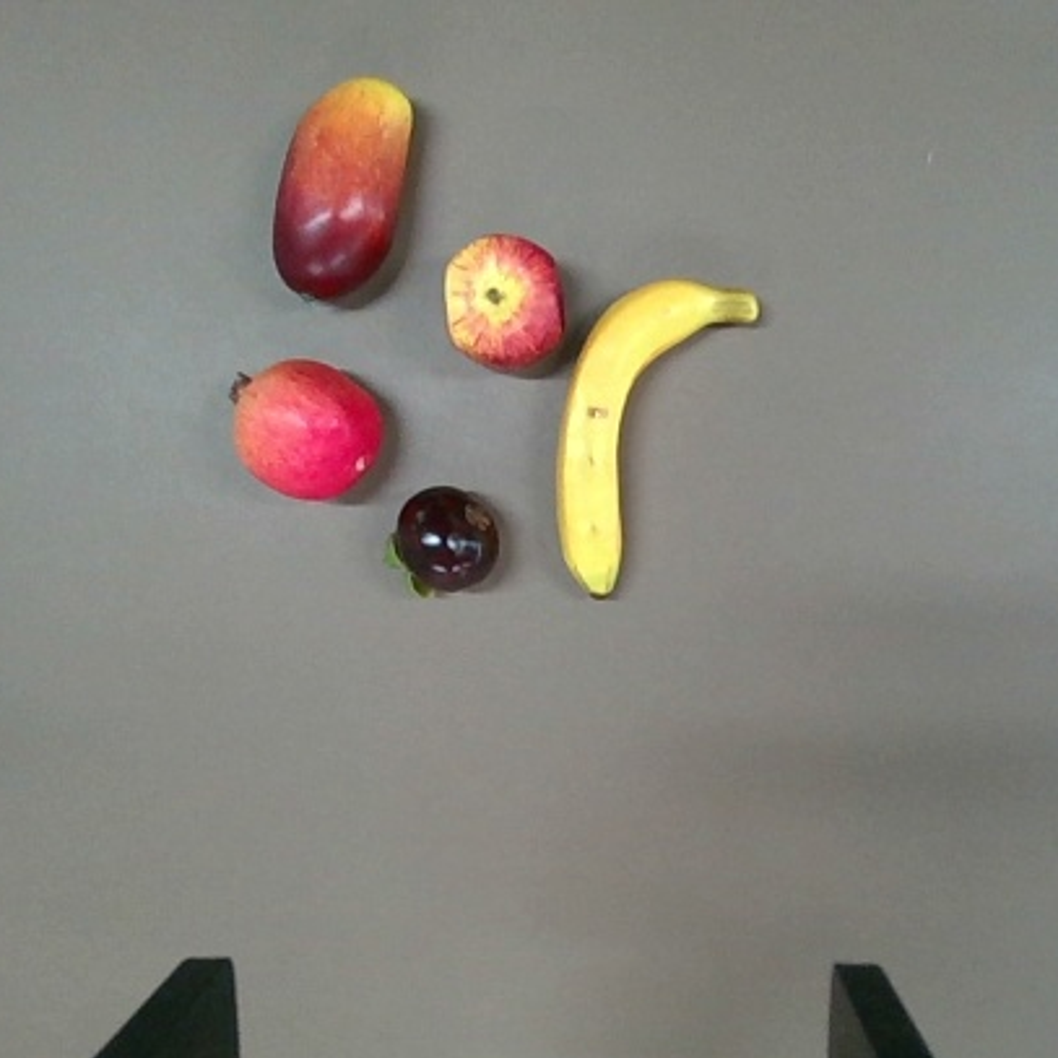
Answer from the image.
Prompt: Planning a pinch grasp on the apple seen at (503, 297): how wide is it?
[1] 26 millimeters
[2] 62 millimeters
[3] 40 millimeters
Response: 2

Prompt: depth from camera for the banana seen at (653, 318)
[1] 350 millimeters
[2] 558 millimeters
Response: 2

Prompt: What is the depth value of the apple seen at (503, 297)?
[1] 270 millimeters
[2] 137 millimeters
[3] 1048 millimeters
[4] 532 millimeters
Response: 4

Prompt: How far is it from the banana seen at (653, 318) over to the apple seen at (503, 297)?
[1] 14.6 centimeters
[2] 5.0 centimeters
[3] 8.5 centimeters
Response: 3

